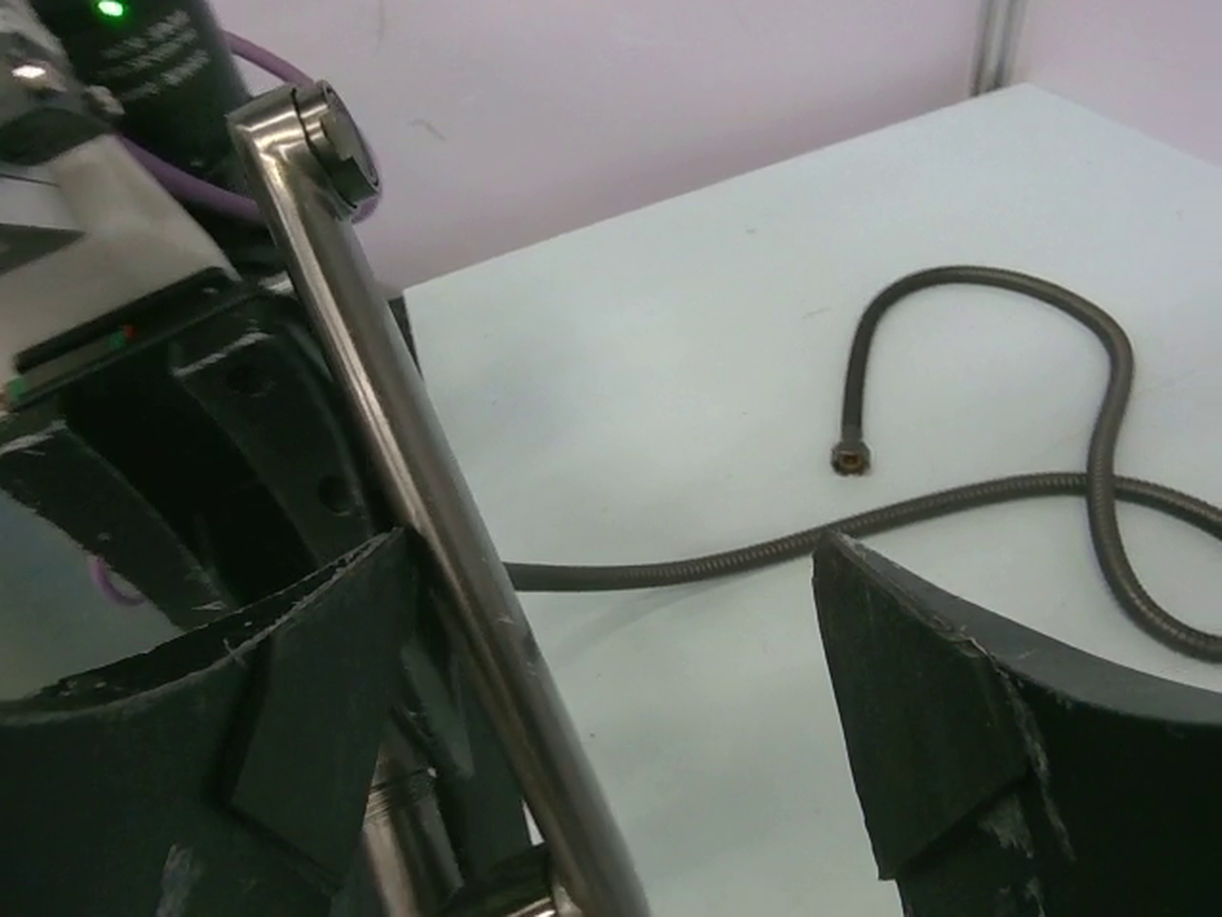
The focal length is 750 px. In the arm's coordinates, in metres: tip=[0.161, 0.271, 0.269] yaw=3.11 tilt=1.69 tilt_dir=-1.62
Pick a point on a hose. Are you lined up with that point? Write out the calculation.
Hose: pixel (1100, 486)
Where the gripper would land if lowered straight down: (719, 913)
Offset right in the picture ≈ 0.235 m
Offset up in the picture ≈ 0.195 m
Picture right, in the arm's axes = (cos(yaw), sin(yaw)) = (cos(3.11), sin(3.11)) = (-1.000, 0.032)
Picture up, in the arm's axes = (-sin(yaw), cos(yaw)) = (-0.032, -1.000)
Move = offset right × picture right + offset up × picture up = 0.235 × (-1.000, 0.032) + 0.195 × (-0.032, -1.000) = (-0.241, -0.187) m
New position = tip + move = (0.161, 0.271) + (-0.241, -0.187) = (-0.080, 0.084) m
Distance to move = √((-0.241)² + (-0.187)²) = 0.305 m
Lined up (within 0.02 m)? 0.305 ≥ 0.02, so no
